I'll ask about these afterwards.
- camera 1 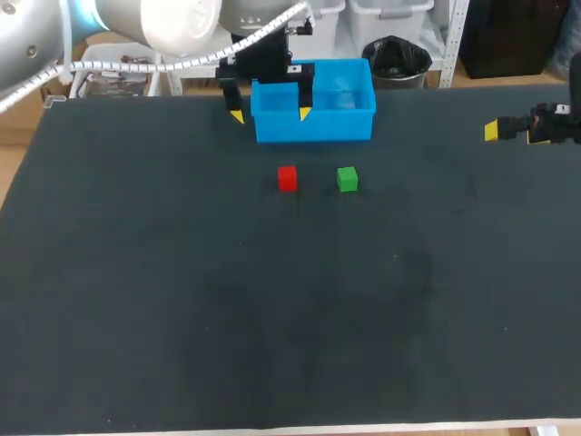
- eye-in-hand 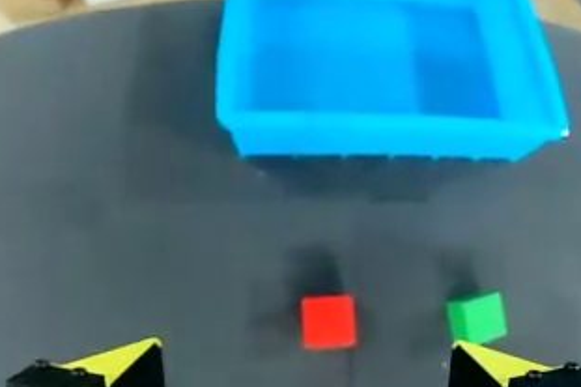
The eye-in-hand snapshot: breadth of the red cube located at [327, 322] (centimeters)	3.4
